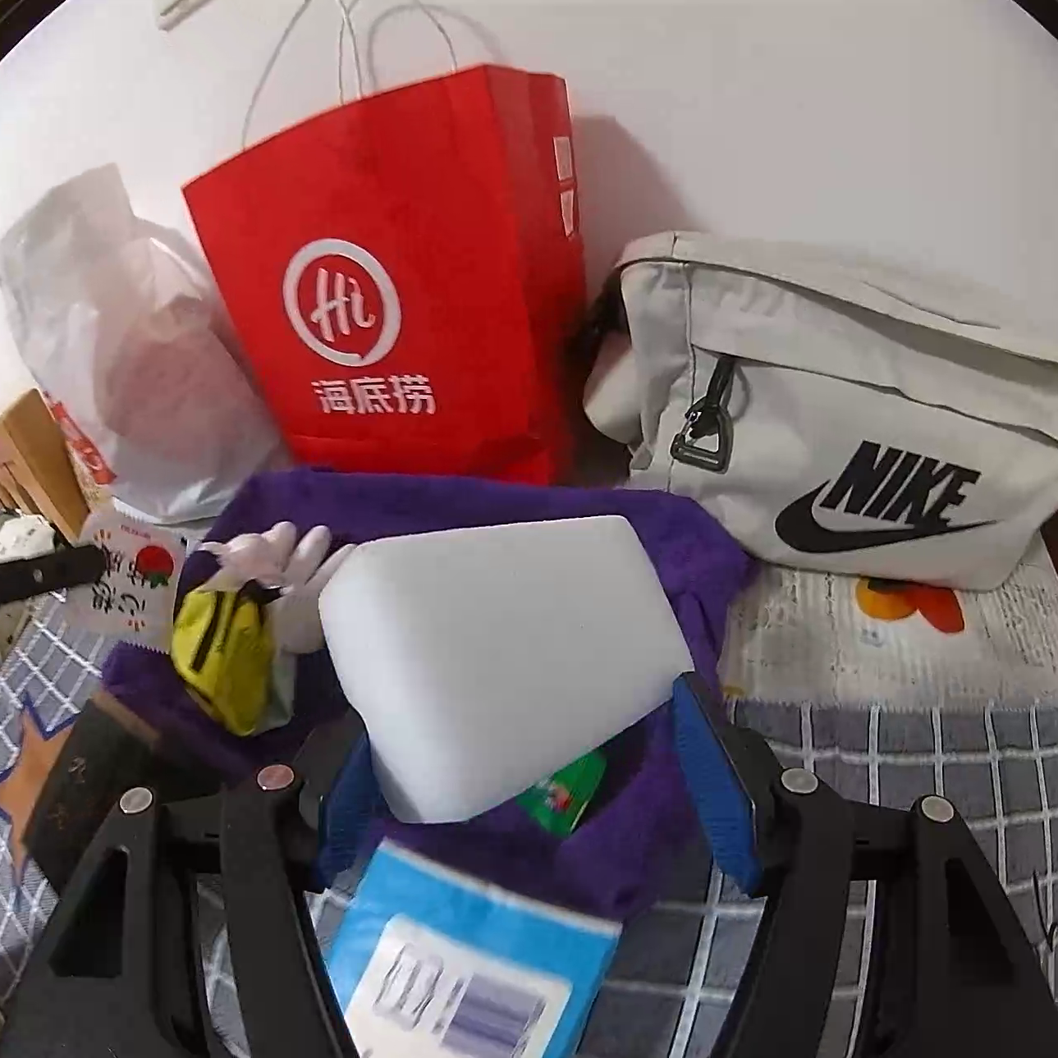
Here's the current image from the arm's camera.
width of the white foam block? Tell me briefly. -> I'd say 5.4 cm.
Could you check which is nearer to the camera, the grey Nike bag or the white foam block? Tell me briefly. -> Closer: the white foam block
